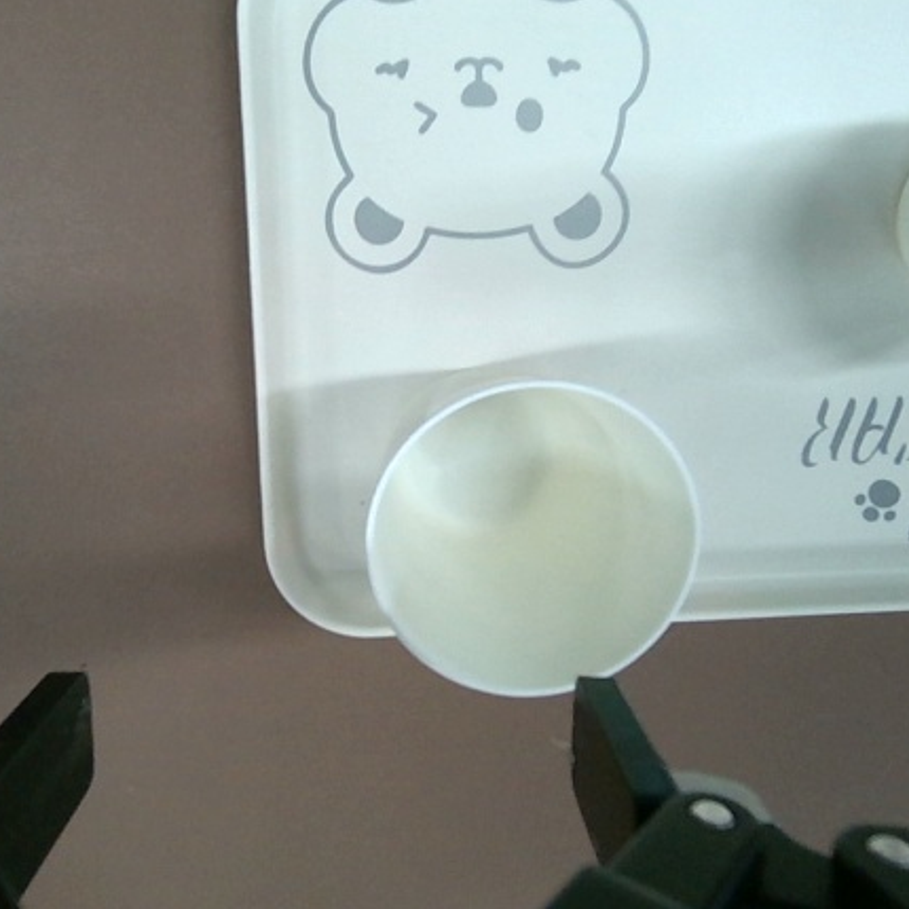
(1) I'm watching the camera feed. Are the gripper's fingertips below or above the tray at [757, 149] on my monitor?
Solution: Below.
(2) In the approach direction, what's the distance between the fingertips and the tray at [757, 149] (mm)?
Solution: 101 mm.
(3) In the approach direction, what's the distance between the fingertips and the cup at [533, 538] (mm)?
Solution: 99 mm.
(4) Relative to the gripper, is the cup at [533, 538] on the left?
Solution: No.
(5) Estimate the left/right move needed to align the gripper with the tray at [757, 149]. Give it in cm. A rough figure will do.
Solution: Right 13 cm.
